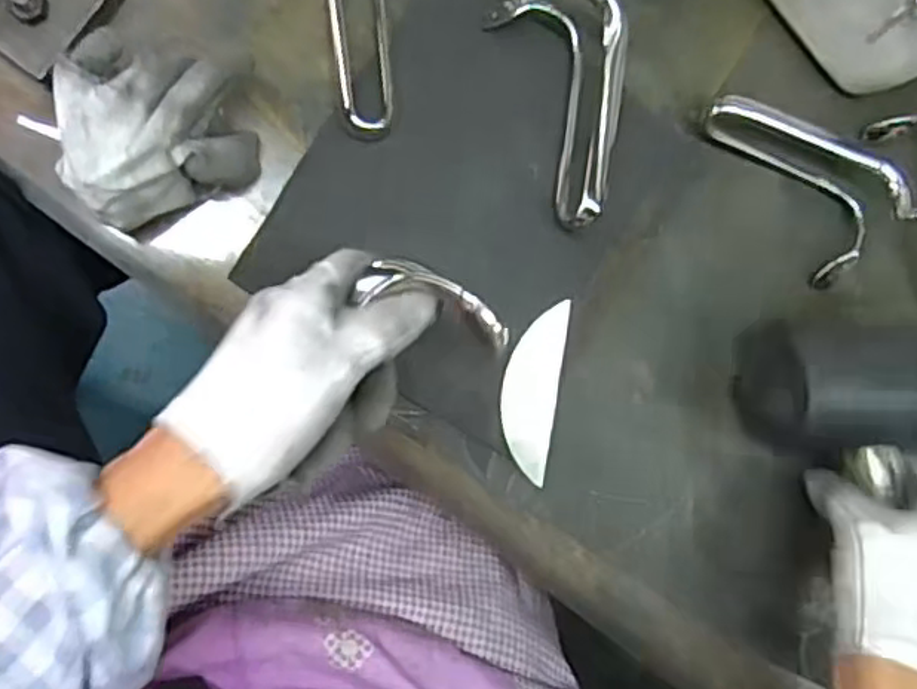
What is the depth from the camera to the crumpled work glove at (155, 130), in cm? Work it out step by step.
Edge pixels: (58, 140), (260, 141)
True size across the view ~ 9.6 cm
Size in pixels = sqrt((260 - 58)**2 + (141 - 140)**2) = 202 px
Focal length ~ 840 px
Depth = focal length * true size / size in pixels = 840 * 9.6 / 202 = 39.9 cm
